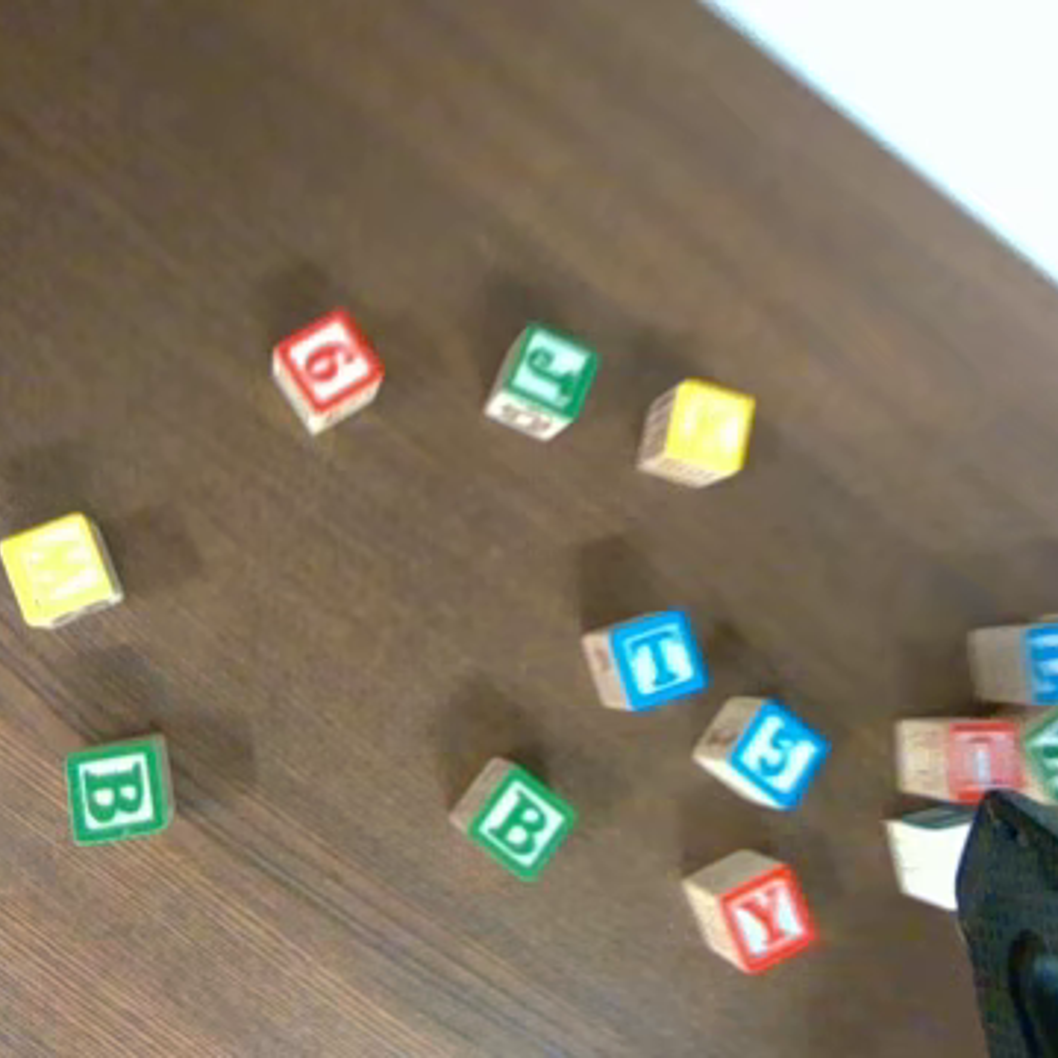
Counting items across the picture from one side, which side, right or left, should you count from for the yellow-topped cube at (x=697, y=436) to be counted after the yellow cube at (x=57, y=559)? left
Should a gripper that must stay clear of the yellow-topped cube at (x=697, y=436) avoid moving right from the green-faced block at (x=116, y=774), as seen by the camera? yes
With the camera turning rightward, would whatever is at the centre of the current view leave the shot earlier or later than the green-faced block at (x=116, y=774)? later
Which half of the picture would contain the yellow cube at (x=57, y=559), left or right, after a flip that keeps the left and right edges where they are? left
